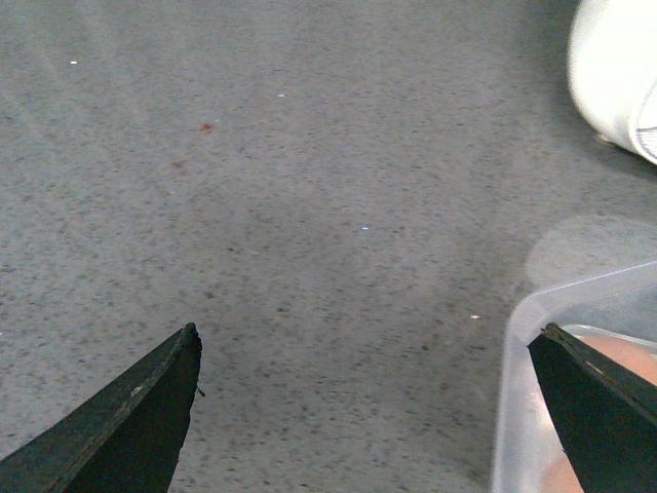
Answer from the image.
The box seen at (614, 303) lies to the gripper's right.
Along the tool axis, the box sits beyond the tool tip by 4.0 in.
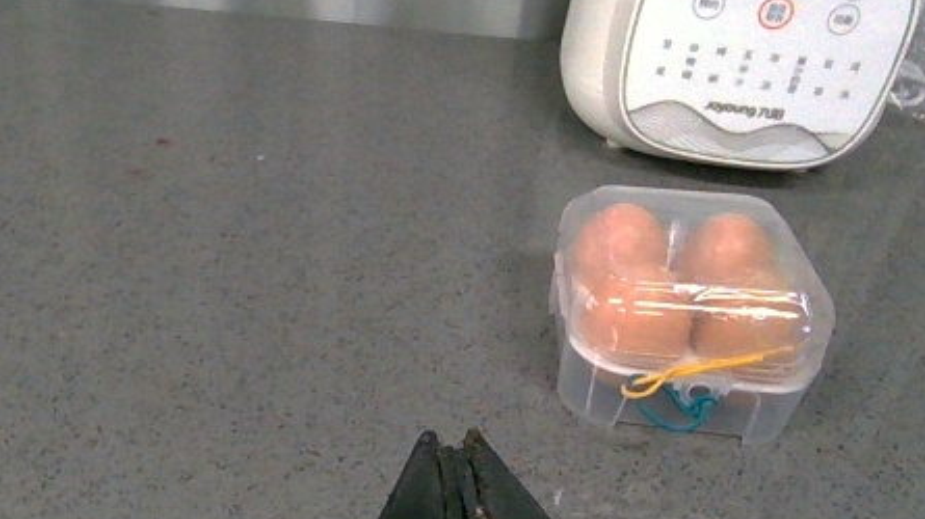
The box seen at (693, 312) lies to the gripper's right.
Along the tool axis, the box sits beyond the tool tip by 7.4 in.
